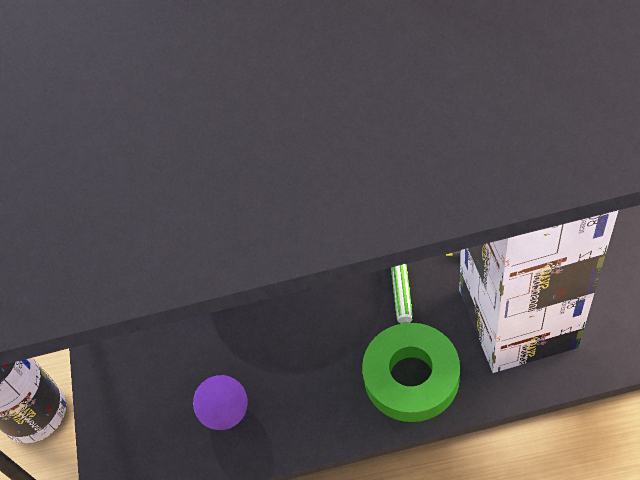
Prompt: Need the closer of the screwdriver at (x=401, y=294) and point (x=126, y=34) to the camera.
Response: Point (x=126, y=34)

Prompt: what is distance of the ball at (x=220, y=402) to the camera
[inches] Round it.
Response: 25 inches

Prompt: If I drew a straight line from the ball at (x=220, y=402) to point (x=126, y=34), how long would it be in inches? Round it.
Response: 10 inches

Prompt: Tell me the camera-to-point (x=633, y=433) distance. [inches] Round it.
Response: 26 inches

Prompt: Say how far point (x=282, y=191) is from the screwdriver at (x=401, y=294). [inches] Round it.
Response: 11 inches

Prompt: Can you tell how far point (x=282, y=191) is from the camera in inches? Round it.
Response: 18 inches

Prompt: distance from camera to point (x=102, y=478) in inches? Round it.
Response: 26 inches

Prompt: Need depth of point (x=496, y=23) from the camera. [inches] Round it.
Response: 20 inches

